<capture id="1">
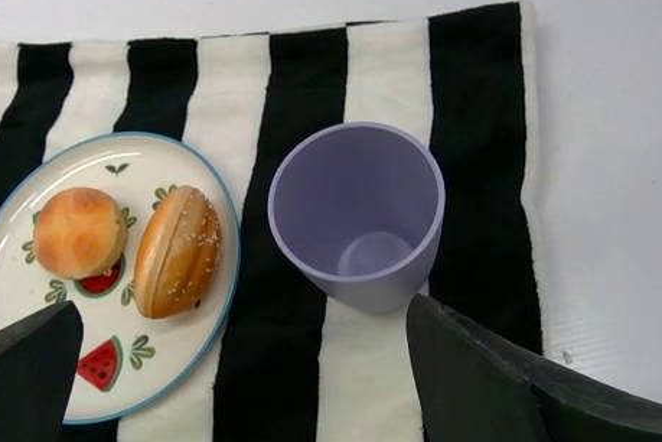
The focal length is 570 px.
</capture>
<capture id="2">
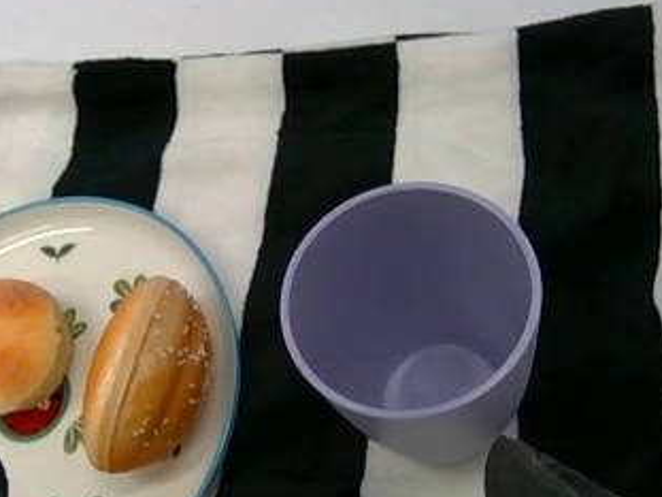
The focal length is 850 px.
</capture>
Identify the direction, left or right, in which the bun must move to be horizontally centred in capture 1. right
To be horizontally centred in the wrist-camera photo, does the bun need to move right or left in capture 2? right
